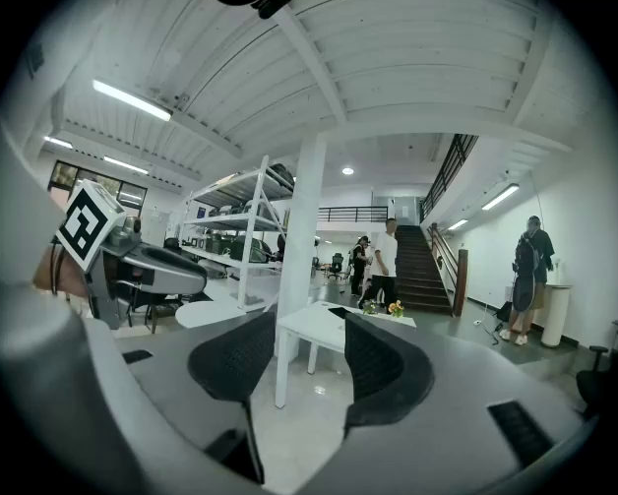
<question>Could you check if point [417, 319] is closer to the camera than 5 m?</question>
<answer>yes</answer>
<question>Calculate the distance from point [246, 297] to point [231, 155]. In m, please.</question>
<answer>2.39 m</answer>
<question>Which one is deeper in the image, point [238, 337] or point [359, 208]?</question>
<answer>point [359, 208]</answer>
<question>what depth is point [226, 257] at
In m, please.</question>
<answer>1.42 m</answer>
<question>How far does point [423, 152] lie from the point of view of this shot in m?</question>
<answer>3.89 m</answer>
<question>Okay, point [246, 297] versus point [231, 155]: which one's closer to the camera?</question>
<answer>point [246, 297]</answer>
<question>What is the direct line distance between point [238, 337] and point [417, 319] in m?</question>
<answer>2.94 m</answer>
